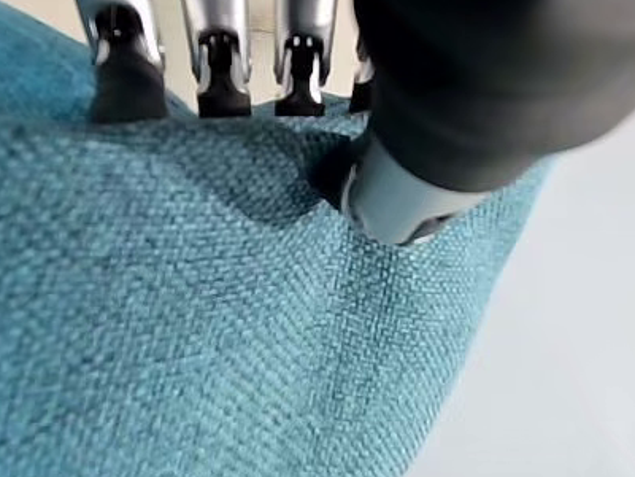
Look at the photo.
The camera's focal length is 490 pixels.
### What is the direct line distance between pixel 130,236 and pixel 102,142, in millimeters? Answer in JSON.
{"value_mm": 18}

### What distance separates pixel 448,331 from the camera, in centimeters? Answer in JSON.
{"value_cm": 14.1}

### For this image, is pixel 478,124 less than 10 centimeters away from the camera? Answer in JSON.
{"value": true}

